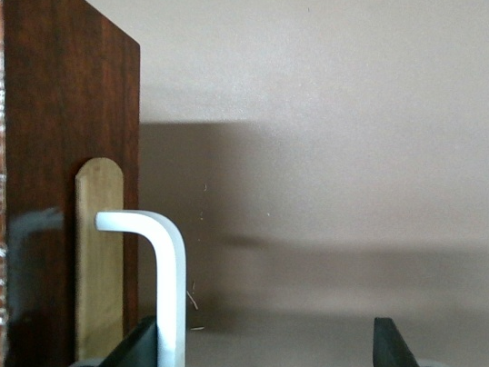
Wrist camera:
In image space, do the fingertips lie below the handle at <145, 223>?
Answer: Yes.
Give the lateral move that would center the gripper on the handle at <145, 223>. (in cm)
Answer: Left by 4.8 cm.
